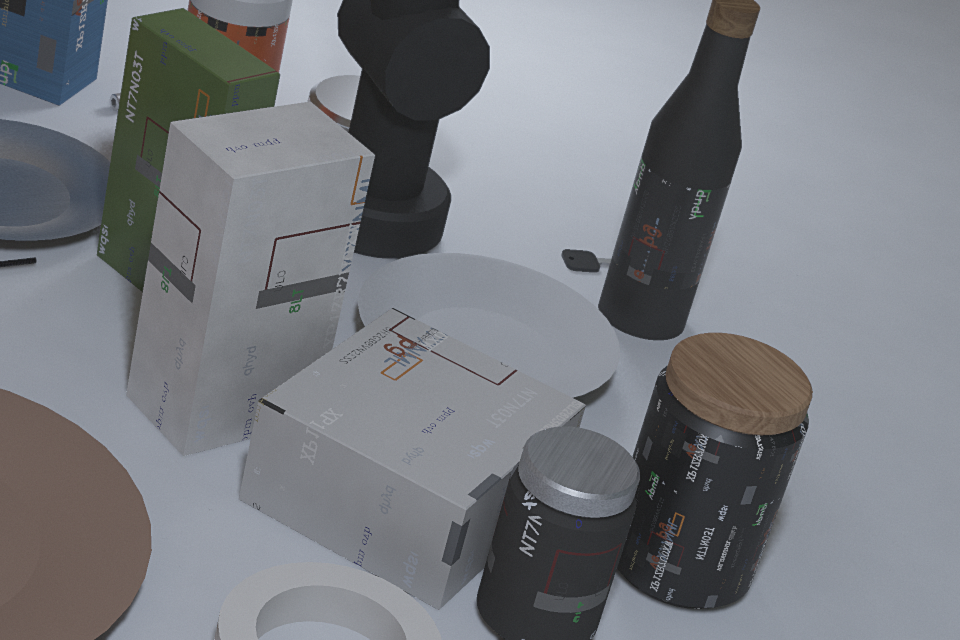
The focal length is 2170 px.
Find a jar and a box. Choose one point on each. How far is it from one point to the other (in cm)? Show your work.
Jar: at (559, 536), depth ≈ 108.7 cm
Box: at (399, 452), depth ≈ 113.9 cm
Difference in the image plane ≈ 9.1 cm
Depth difference = 113.9 - 108.7 = 5.2 cm
Distance = √(difference in the image plane² + depth difference²) = √(9.1² + 5.2²) = 10.5 cm
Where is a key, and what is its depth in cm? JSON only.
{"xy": [583, 260], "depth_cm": 149.4}
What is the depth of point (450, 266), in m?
1.42
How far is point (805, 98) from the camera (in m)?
1.82
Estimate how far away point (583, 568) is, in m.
1.10
